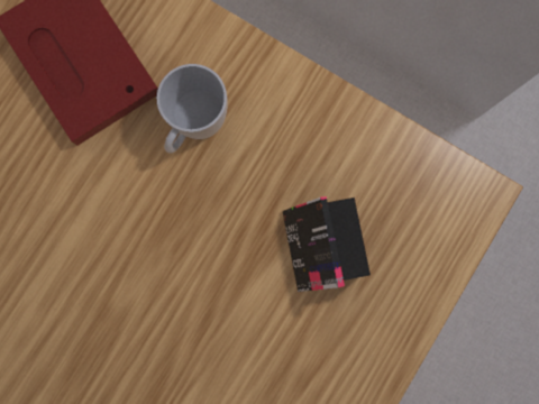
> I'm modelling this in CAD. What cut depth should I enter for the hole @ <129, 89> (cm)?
About 1.2 centimeters
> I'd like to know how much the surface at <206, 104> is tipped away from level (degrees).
About 0°
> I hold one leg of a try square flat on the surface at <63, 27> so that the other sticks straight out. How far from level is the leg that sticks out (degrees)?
About 90°
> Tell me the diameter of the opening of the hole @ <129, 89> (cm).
About 1.2 centimeters
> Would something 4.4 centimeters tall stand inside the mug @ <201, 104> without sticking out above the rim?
Yes
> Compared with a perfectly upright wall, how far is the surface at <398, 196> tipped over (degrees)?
About 90°
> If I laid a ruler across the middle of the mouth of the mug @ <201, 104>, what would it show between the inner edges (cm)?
About 8.4 centimeters
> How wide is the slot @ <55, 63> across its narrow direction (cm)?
About 3.8 centimeters
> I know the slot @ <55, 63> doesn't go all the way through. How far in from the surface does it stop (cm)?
About 0.6 centimeters
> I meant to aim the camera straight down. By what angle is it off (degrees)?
About 7°
